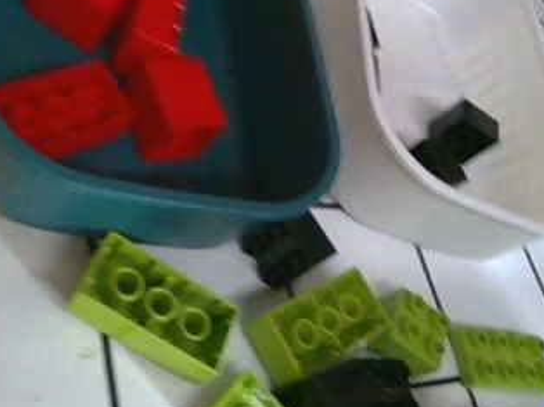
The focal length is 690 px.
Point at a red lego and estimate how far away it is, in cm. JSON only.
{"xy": [71, 109], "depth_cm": 29.5}
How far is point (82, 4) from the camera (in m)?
0.323
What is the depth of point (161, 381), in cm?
28.0
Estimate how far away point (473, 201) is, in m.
0.331
